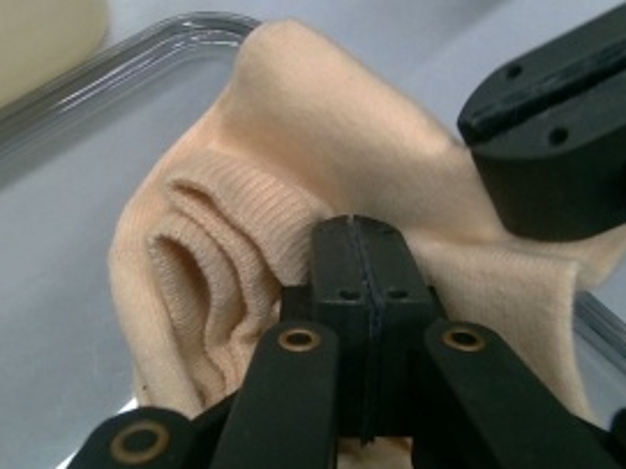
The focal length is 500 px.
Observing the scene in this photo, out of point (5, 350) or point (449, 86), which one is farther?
point (449, 86)

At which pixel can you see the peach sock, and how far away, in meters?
(294, 162), 0.091 meters

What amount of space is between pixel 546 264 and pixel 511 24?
13.3cm

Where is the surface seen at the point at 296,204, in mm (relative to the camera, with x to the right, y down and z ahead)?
(-3, -5, 89)

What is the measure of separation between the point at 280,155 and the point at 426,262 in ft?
0.105

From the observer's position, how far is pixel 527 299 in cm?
7.4

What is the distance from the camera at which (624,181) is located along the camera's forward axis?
72mm

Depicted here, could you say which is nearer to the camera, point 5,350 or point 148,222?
point 148,222

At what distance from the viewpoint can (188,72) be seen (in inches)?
6.02

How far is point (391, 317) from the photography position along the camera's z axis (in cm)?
6.8

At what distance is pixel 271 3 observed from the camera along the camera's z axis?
17.0 centimetres

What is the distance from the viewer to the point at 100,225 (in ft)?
0.423

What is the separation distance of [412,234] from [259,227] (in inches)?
1.06

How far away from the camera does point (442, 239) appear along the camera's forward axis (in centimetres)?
8.8

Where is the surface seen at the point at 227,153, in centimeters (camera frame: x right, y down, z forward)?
(-1.6, -1.5, 9.2)

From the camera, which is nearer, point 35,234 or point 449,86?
point 35,234

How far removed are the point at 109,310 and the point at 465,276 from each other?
8.4 centimetres

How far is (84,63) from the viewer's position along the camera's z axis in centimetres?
14.7
